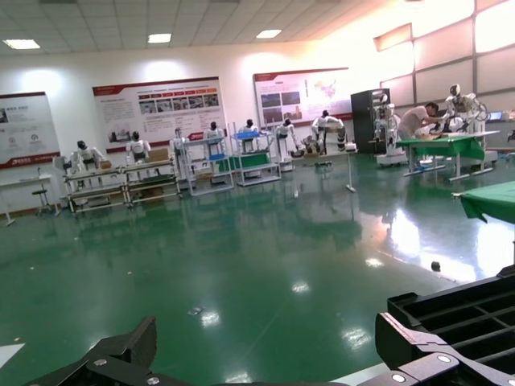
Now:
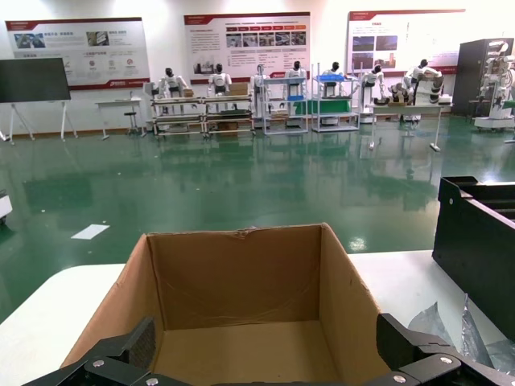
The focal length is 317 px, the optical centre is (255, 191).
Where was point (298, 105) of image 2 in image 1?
[221, 163]
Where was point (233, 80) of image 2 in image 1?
[152, 144]
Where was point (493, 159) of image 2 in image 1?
[398, 192]
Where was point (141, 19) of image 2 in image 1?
[44, 94]
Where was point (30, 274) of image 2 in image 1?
out of view
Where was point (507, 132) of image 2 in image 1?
[403, 165]
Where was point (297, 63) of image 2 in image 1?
[213, 123]
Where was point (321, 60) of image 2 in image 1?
[236, 119]
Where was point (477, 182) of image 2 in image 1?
[415, 295]
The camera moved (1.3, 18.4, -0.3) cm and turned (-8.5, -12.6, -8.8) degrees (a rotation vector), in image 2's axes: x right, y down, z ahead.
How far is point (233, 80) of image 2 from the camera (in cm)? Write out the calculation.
In image 1: (152, 144)
Lens distortion: small
With the camera's turn undone = (152, 144) rotated by (8.5, 12.6, 8.8) degrees = (234, 88)
Disparity in y = 88 - 80 = 8 px, too small to triangulate
Depth ≈ 666.8 cm
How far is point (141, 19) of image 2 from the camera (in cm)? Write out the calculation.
In image 1: (44, 94)
Lens distortion: small
With the camera's turn undone = (44, 94) rotated by (8.5, 12.6, 8.8) degrees = (143, 28)
Disparity in y = 28 - 19 = 9 px, too small to triangulate
Depth ≈ 609.0 cm
